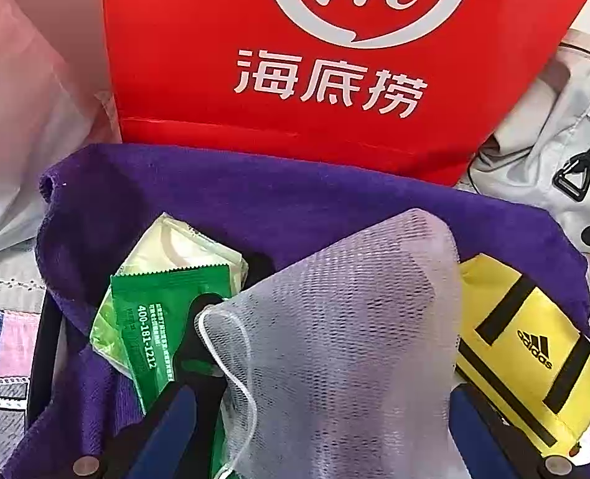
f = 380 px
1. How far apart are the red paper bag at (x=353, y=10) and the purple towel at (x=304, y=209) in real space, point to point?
12 cm
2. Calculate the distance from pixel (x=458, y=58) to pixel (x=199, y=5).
12 cm
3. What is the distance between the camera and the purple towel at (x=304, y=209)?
23 cm
